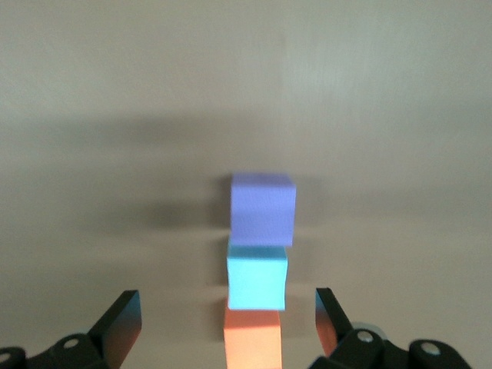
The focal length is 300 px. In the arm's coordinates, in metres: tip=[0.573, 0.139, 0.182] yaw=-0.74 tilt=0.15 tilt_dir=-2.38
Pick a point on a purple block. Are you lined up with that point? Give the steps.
Purple block: pixel (263, 209)
Where the gripper would land: (236, 215)
Offset right in the image: about 0.025 m
Offset up in the image: about 0.005 m
Image right, in the arm's axes = (cos(yaw), sin(yaw)) = (cos(-0.74), sin(-0.74)) = (0.738, -0.674)
Image up, in the arm's axes = (-sin(yaw), cos(yaw)) = (0.674, 0.738)
Move = offset right * image right + offset up * image up = 0.025 * (0.738, -0.674) + 0.005 * (0.674, 0.738) = (0.022, -0.013) m
Target = tip + move = (0.573, 0.139) + (0.022, -0.013) = (0.595, 0.126) m
Length of the move = sqrt(0.022^2 + (-0.013)^2) = 0.026 m
Lined up (within 0.02 m)? 0.026 >= 0.02, so no
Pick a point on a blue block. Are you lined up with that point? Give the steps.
Blue block: pixel (258, 277)
Where the gripper would land: (236, 215)
Offset right in the image: about 0.022 m
Offset up in the image: about -0.071 m
Image right, in the arm's axes = (cos(yaw), sin(yaw)) = (cos(-0.74), sin(-0.74)) = (0.738, -0.674)
Image up, in the arm's axes = (-sin(yaw), cos(yaw)) = (0.674, 0.738)
Move = offset right * image right + offset up * image up = 0.022 * (0.738, -0.674) + (-0.071) * (0.674, 0.738) = (-0.032, -0.067) m
Target = tip + move = (0.573, 0.139) + (-0.032, -0.067) = (0.541, 0.072) m
Length of the move = sqrt((-0.032)^2 + (-0.067)^2) = 0.074 m
Lined up (within 0.02 m)? 0.074 >= 0.02, so no
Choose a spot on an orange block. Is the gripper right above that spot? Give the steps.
Orange block: pixel (254, 343)
Where the gripper would land: (236, 215)
Offset right in the image: about 0.016 m
Offset up in the image: about -0.155 m
Image right, in the arm's axes = (cos(yaw), sin(yaw)) = (cos(-0.74), sin(-0.74)) = (0.738, -0.674)
Image up, in the arm's axes = (-sin(yaw), cos(yaw)) = (0.674, 0.738)
Move = offset right * image right + offset up * image up = 0.016 * (0.738, -0.674) + (-0.155) * (0.674, 0.738) = (-0.093, -0.125) m
Target = tip + move = (0.573, 0.139) + (-0.093, -0.125) = (0.480, 0.014) m
Length of the move = sqrt((-0.093)^2 + (-0.125)^2) = 0.156 m
Lined up (within 0.02 m)? 0.156 >= 0.02, so no
